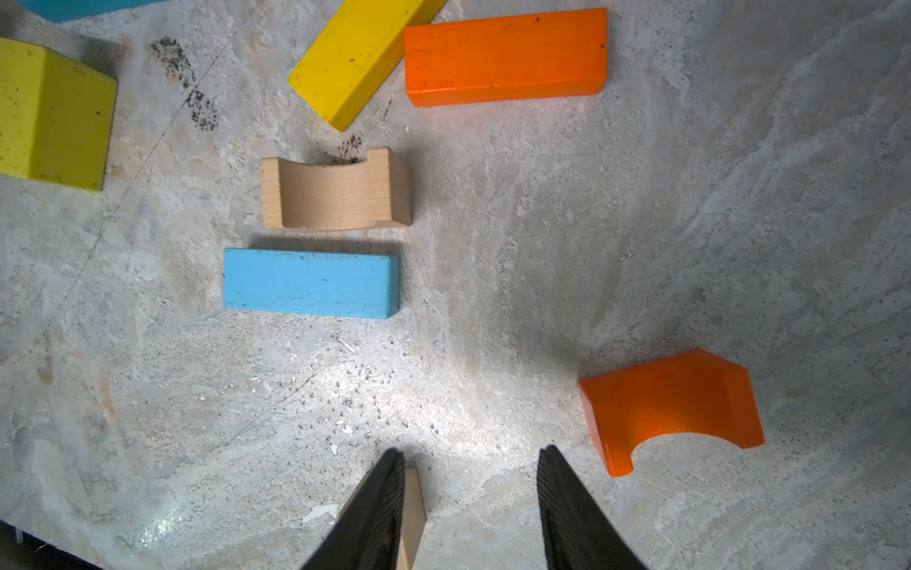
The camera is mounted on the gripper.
So, the orange bar at [536, 56] or the orange arch, which would you say is farther from the gripper's fingertips? orange bar
Going by the picture alone, is the yellow bar at [356, 52] up or down from the orange arch? One word. up
Gripper needs to line up with the yellow bar at [356, 52]. Right or left? left
